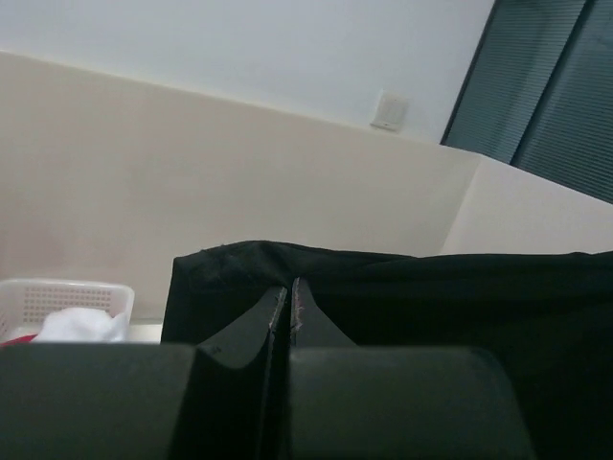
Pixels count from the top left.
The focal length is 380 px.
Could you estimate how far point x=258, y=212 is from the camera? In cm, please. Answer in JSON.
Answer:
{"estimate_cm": 89.0}
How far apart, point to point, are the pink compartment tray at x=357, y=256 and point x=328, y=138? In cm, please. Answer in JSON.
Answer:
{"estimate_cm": null}
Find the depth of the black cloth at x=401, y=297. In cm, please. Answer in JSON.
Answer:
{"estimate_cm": 16.0}
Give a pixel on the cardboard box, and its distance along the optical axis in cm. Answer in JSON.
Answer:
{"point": null, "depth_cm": null}
